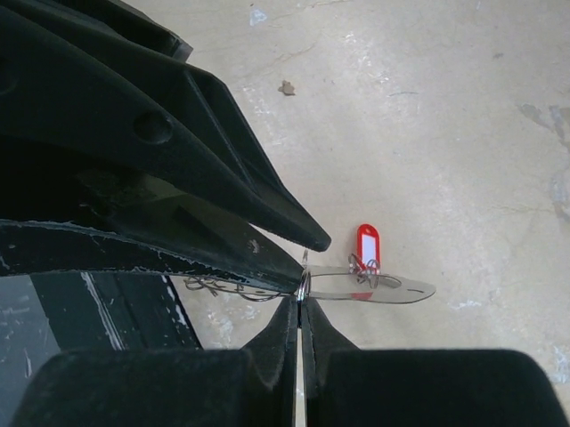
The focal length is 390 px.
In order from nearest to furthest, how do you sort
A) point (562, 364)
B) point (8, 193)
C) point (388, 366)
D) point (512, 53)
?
point (388, 366) < point (8, 193) < point (562, 364) < point (512, 53)

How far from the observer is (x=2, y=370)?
352mm

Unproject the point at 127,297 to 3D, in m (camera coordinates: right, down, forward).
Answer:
(-0.141, 0.076, 0.354)

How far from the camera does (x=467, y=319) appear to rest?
1.105 ft

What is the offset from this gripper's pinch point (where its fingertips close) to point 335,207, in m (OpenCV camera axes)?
(0.040, -0.033, 0.206)

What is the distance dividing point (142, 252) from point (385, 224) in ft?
0.886

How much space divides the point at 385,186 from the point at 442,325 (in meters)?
0.135

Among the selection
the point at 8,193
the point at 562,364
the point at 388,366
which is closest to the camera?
the point at 388,366

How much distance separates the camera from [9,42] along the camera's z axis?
6.5cm

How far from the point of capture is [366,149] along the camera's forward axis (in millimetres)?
357

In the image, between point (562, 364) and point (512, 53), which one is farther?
point (512, 53)

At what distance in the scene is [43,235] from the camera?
0.317 feet

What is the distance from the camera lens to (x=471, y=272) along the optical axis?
1.117 ft

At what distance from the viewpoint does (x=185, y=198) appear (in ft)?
0.424

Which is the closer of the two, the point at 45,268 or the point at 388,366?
the point at 388,366

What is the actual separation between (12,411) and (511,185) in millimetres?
493

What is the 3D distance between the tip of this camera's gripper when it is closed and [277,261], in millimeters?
14

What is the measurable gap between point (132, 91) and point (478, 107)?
1.154ft

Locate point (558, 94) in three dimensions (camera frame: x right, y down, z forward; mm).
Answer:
(259, -113, 350)

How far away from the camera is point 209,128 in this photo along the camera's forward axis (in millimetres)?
128

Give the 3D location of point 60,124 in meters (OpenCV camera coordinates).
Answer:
(-0.045, -0.018, 0.080)

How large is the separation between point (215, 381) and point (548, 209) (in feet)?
1.302

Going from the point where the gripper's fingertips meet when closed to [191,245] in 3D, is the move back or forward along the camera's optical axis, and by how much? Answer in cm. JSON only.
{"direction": "back", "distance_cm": 2.8}

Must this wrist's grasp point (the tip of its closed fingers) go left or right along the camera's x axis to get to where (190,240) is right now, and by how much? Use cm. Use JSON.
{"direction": "left", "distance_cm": 3.5}

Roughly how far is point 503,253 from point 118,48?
13.78 inches

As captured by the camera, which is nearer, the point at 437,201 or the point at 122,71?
the point at 122,71

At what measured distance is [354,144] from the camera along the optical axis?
35.8 centimetres
